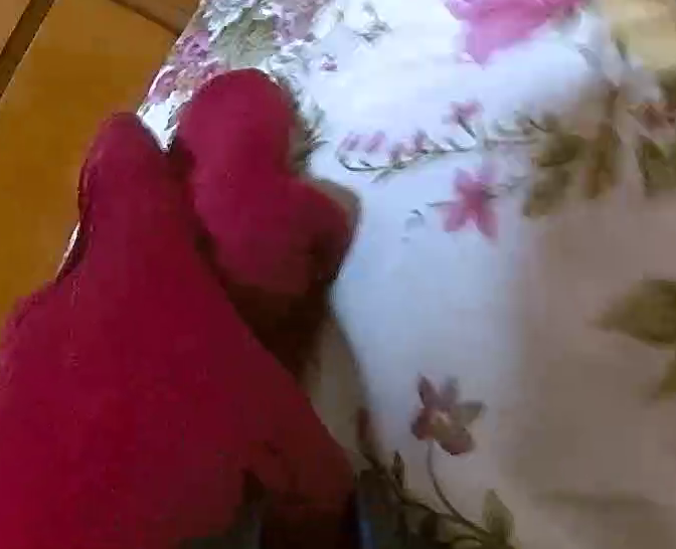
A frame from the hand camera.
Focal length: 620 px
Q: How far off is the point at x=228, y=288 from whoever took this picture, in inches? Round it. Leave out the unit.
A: 6
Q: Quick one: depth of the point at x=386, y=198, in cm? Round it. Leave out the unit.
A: 16
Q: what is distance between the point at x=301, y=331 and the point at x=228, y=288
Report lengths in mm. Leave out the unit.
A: 23
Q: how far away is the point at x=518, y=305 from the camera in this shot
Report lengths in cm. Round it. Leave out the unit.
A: 11
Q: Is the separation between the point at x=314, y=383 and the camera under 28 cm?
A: yes
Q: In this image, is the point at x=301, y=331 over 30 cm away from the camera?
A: no
